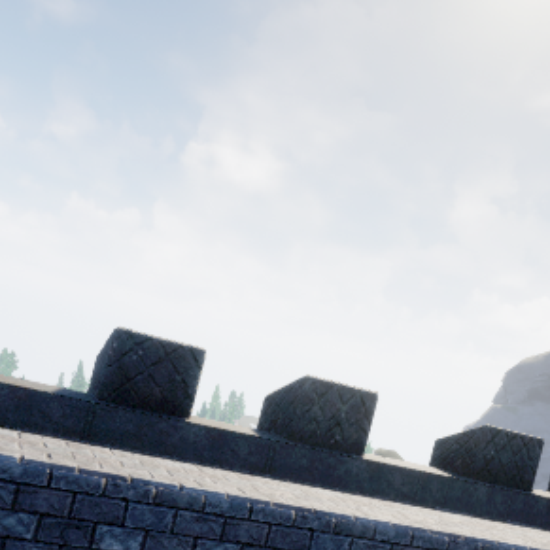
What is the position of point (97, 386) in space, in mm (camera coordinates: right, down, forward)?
(-2578, 1648, 8404)

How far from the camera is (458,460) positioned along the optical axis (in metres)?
10.8

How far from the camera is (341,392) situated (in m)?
9.48

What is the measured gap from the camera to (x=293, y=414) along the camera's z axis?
9.24 metres

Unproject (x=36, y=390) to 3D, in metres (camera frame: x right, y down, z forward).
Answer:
(-3.10, 1.52, 7.48)

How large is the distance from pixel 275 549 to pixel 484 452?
7.14 m

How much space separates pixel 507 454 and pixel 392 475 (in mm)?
2545

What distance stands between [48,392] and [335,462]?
4.37m

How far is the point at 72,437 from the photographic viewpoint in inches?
299

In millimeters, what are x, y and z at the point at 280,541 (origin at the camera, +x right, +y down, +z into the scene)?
(40, 2064, 4403)

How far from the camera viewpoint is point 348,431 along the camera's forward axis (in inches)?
374

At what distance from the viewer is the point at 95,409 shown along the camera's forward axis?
774 centimetres

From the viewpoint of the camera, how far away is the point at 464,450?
10750 millimetres

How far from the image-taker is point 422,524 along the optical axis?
5.10 meters

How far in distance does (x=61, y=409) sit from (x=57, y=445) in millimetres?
3300

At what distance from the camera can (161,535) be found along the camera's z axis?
13.3 ft
